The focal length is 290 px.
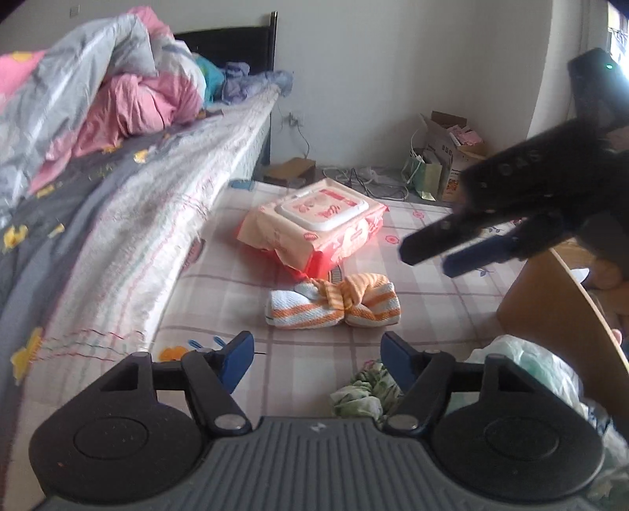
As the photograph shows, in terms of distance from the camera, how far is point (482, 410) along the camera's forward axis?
0.187 ft

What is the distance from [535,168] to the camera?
0.090m

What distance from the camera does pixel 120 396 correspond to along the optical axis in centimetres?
5.8

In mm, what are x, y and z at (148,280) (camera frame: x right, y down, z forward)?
(-155, 11, 237)

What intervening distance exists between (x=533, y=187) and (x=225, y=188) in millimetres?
474

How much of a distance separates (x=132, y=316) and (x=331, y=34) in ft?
5.819

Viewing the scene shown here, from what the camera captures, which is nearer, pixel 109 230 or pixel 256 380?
pixel 256 380

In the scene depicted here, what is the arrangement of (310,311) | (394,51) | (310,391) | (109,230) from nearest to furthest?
(310,391)
(310,311)
(109,230)
(394,51)

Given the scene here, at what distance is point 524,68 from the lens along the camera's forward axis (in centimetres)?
101.0

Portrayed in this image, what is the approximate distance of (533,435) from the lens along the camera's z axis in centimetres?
4.4

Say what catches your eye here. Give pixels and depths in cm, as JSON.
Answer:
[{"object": "orange striped towel", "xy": [333, 305], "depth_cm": 27.3}]

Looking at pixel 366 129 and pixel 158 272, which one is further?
pixel 366 129

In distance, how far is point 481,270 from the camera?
0.390 m

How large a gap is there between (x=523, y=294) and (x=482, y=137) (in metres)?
1.724

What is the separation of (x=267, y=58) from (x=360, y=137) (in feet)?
2.516

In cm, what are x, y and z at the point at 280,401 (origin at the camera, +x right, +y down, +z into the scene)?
(-3.2, 11.3, 22.8)

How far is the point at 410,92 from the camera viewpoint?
153.6 centimetres

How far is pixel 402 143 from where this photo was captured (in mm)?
1765
